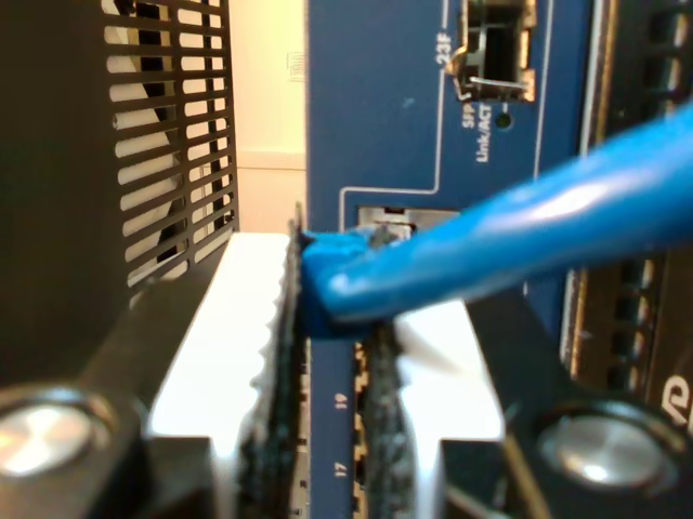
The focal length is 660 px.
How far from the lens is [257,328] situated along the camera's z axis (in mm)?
84

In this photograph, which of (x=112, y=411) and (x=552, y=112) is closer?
(x=112, y=411)

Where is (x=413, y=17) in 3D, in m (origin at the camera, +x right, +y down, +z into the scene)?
(0.010, -0.041, 0.114)

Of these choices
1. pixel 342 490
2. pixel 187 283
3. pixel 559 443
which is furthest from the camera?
pixel 342 490

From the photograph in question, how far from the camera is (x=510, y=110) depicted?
0.378ft

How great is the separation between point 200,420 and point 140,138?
0.372 meters

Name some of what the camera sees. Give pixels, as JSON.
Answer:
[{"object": "blue cable", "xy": [487, 243]}]

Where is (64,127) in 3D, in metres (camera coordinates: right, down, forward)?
(-0.145, -0.065, 0.333)

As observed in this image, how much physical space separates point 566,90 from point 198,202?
42.8 cm

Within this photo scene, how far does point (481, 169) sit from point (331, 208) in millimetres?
29

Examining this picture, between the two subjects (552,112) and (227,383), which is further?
(552,112)

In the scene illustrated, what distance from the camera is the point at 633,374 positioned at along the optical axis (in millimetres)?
116

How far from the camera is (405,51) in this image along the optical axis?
0.381ft

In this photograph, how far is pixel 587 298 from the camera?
114 millimetres

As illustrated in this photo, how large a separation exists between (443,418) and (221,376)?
2.5cm

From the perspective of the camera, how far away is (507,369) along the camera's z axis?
0.251ft

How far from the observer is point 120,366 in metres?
0.076

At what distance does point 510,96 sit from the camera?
0.376 feet
